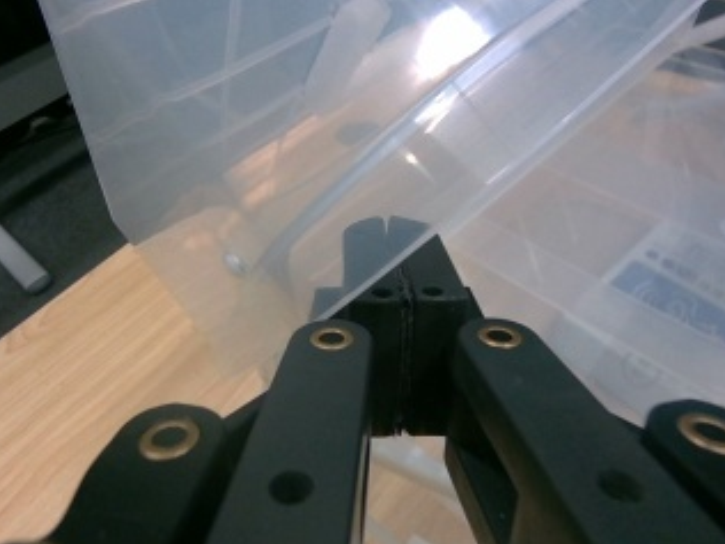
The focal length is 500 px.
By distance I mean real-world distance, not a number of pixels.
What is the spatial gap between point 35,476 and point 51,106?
205.5cm

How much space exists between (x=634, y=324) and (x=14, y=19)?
6.381ft

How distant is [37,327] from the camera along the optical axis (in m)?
0.38

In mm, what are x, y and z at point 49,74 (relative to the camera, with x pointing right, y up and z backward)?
(-997, 628, -1553)

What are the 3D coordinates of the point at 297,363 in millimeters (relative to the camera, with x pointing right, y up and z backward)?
(-10, -14, -74)

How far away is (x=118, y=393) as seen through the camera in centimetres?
33.5

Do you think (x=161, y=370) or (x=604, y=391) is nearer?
(x=604, y=391)

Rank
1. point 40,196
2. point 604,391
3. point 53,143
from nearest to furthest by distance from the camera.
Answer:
point 604,391, point 40,196, point 53,143

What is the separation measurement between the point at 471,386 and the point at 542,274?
0.987ft

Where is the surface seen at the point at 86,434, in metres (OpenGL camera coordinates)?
(-0.180, -0.106, -0.317)

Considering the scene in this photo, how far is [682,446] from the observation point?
0.189ft

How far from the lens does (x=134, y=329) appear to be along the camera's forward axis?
0.37m

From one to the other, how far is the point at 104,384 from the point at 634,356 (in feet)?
1.15

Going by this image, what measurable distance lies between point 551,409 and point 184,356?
1.070 ft

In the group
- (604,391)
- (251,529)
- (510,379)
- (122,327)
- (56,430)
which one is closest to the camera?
(251,529)

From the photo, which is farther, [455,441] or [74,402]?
[74,402]

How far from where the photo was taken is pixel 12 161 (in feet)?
5.93

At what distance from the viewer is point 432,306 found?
3.55 inches

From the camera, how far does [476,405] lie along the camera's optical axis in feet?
0.24

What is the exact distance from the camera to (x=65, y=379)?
34.6 centimetres

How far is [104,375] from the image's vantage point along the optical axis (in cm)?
34.5

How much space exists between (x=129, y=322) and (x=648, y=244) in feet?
1.27
